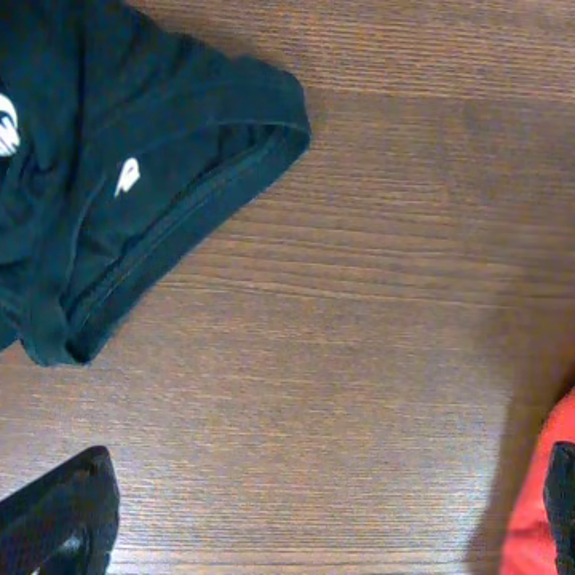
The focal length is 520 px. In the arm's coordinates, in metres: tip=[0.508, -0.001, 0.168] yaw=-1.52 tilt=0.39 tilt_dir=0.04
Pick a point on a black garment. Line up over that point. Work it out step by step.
Black garment: at (51, 142)
Going straight down, the gripper lands at: (331, 331)
Offset right in the image ≈ -0.127 m
Offset up in the image ≈ 0.089 m
Image right, in the arm's axes = (cos(yaw), sin(yaw)) = (cos(-1.52), sin(-1.52)) = (0.051, -0.999)
Image up, in the arm's axes = (-sin(yaw), cos(yaw)) = (0.999, 0.051)
Move = offset right × image right + offset up × image up = -0.127 × (0.051, -0.999) + 0.089 × (0.999, 0.051) = (0.082, 0.131) m
New position = tip + move = (0.508, -0.001) + (0.082, 0.131) = (0.590, 0.130) m
Length of the move = √(0.082² + 0.131²) = 0.155 m
Lined up before the move (within 0.02 m)? 0.155 ≥ 0.02, so no
